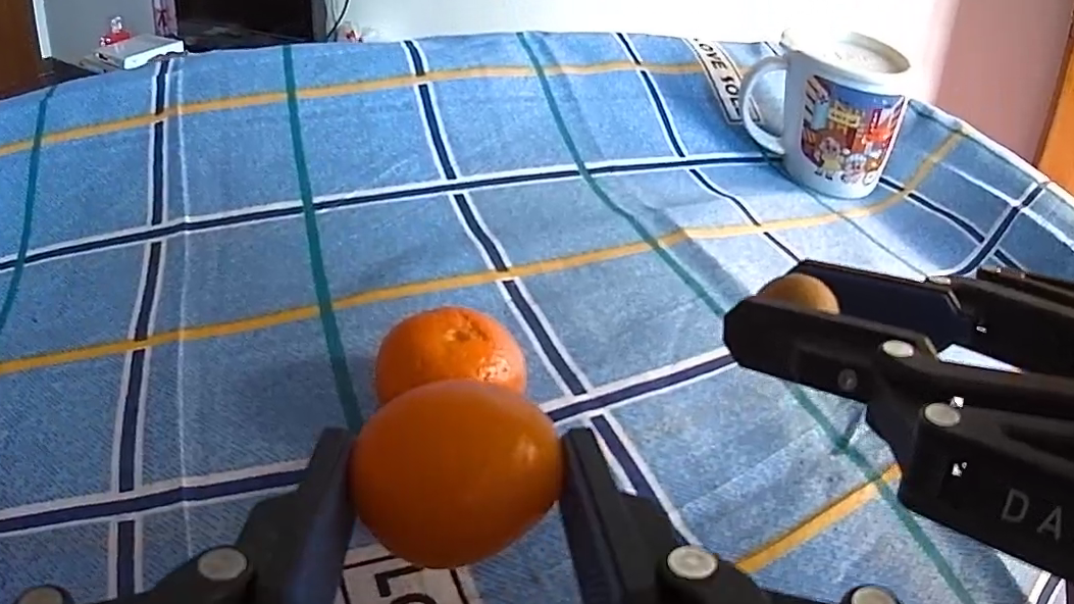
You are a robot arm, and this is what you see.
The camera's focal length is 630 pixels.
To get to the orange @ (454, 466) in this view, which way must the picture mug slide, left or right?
left
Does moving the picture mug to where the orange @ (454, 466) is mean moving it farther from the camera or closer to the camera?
closer
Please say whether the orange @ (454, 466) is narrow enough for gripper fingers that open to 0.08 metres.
Yes
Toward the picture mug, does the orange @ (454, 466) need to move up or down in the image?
up
